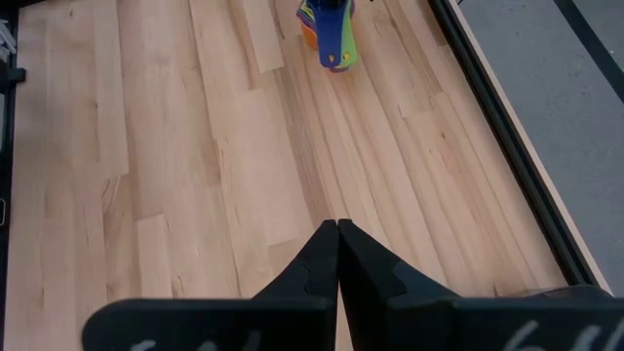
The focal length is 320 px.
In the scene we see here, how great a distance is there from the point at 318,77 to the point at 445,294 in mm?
466

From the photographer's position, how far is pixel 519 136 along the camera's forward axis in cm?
41.7

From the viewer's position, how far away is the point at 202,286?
1.368 feet

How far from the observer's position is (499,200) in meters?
0.409

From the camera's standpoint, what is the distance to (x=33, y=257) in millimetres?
454

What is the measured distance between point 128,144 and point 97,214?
0.114 metres

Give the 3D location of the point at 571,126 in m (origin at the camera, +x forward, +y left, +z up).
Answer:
(1.250, -1.049, 0.204)

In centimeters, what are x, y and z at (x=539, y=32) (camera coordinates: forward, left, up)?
(139.2, -102.5, 64.2)

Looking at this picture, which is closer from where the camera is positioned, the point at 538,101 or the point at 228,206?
the point at 228,206

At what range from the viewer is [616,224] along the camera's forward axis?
1126 mm

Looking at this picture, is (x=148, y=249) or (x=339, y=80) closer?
(x=148, y=249)

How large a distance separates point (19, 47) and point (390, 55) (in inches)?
26.26

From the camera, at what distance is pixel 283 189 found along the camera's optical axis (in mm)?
444

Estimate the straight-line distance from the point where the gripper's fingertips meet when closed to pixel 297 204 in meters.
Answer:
0.328

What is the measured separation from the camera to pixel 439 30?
1.616 feet

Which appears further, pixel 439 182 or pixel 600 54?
pixel 600 54

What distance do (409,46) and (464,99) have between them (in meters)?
0.120

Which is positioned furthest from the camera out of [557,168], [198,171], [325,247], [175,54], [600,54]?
[600,54]

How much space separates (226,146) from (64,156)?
267 millimetres

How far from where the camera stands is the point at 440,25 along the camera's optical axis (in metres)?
0.494

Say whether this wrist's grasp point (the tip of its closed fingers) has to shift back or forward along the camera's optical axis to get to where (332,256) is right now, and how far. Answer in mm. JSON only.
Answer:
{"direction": "back", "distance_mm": 33}

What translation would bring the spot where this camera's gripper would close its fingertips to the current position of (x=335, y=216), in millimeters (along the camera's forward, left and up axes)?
(316, -26, -34)

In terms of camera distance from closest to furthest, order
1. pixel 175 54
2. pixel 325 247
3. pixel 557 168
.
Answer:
pixel 325 247 → pixel 175 54 → pixel 557 168

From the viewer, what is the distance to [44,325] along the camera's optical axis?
424mm

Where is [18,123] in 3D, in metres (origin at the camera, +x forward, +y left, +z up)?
(0.529, 0.490, 0.091)

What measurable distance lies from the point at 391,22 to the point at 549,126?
1124 millimetres

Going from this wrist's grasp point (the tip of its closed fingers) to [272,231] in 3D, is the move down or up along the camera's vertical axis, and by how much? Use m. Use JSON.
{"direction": "down", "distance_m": 0.055}
